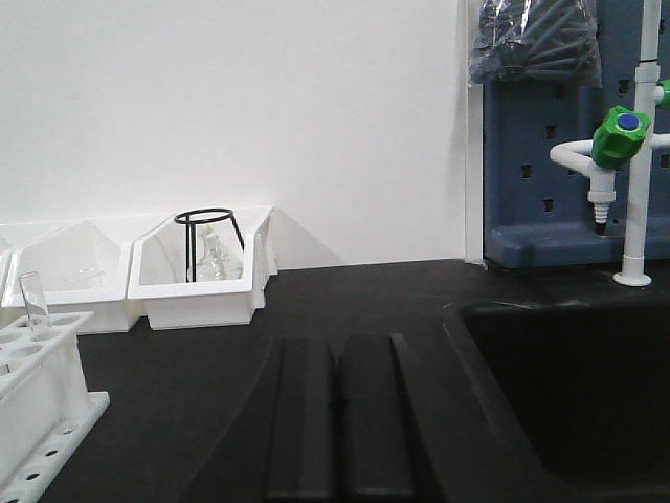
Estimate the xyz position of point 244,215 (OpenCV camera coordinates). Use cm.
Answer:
(-14.8, -3.1, 84.4)

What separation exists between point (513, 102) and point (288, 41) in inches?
13.75

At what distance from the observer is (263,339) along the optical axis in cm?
63.0

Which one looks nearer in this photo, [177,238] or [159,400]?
[159,400]

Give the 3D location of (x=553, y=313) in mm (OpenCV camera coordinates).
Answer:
(272, 99, 654)

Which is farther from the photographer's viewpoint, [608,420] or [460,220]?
[460,220]

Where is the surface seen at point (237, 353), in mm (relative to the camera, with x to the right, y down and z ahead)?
(-113, 137, 598)

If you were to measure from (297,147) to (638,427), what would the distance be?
0.621 meters

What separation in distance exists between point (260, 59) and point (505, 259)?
18.69 inches

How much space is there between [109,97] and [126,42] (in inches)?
3.48

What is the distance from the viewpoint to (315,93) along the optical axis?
2.653 ft

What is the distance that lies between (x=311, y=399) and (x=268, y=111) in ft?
2.517

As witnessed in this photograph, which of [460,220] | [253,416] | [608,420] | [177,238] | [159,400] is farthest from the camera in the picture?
[460,220]

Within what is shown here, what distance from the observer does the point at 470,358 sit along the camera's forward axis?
1.795 ft

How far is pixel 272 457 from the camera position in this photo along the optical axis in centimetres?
7.4

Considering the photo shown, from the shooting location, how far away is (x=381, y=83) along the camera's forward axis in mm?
804

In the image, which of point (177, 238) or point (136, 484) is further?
point (177, 238)

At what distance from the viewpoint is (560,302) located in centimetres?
66.9

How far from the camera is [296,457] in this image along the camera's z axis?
2.91 inches

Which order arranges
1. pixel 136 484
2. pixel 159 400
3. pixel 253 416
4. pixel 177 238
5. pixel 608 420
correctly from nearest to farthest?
pixel 253 416 → pixel 136 484 → pixel 159 400 → pixel 608 420 → pixel 177 238

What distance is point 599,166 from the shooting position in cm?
50.9

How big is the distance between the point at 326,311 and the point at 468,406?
26.9cm

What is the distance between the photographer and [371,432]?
0.081 metres
